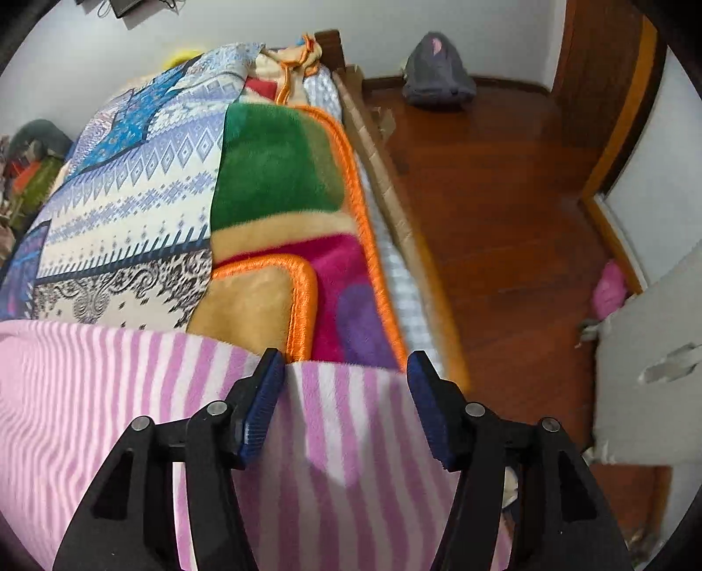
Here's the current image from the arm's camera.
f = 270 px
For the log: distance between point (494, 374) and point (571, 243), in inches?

About 21.6in, straight-line.

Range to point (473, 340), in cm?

Estimated at 60.1cm.

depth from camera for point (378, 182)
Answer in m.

0.340m or so.

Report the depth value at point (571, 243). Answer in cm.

Roughly 65.4cm.

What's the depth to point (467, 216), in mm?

I'd estimate 744mm.

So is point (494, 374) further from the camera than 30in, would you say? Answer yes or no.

No.

